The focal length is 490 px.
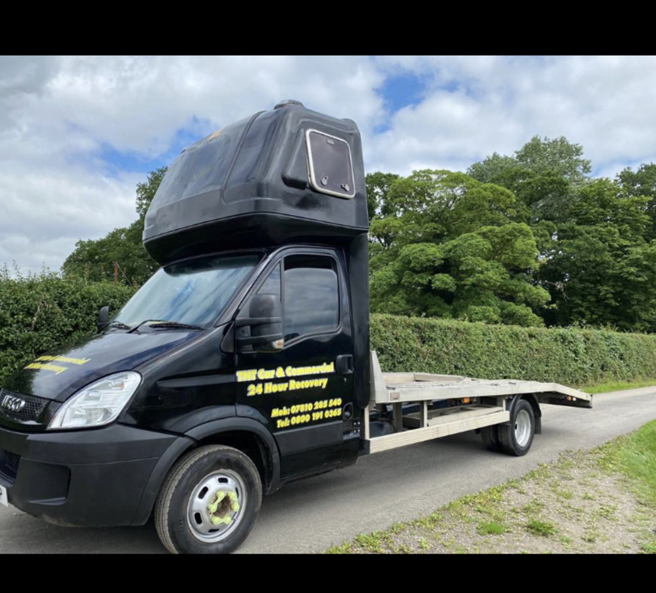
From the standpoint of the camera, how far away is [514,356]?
1470 centimetres

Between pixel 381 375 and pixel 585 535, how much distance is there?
2.27 m

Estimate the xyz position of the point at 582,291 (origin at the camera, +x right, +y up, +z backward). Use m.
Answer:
(17.73, 0.38, -34.09)

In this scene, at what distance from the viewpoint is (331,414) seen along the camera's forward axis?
4.51m

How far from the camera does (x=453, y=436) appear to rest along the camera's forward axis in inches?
326

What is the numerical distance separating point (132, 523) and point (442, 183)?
2349cm

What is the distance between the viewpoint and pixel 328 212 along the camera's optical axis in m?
4.58

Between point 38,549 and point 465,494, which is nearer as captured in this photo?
point 38,549

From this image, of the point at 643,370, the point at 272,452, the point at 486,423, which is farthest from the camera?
the point at 643,370

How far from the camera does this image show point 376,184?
130ft

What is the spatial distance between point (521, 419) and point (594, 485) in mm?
1548

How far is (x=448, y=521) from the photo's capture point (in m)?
4.50

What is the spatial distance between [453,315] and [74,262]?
38.8 m

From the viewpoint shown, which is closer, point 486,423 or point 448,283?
point 486,423

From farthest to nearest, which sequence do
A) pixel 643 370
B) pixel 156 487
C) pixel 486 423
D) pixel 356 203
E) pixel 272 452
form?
pixel 643 370 > pixel 486 423 > pixel 356 203 > pixel 272 452 > pixel 156 487

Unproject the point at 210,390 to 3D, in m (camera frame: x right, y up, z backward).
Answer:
(-0.87, -0.70, -3.65)

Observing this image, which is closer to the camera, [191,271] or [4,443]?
[4,443]

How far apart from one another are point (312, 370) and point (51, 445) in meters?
2.06

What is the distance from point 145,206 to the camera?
1463 inches

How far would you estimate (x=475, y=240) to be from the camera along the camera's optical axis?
2142 centimetres

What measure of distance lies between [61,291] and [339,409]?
16.0ft

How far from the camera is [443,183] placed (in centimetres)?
2450

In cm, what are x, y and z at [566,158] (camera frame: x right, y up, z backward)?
(2078, 1202, -4248)
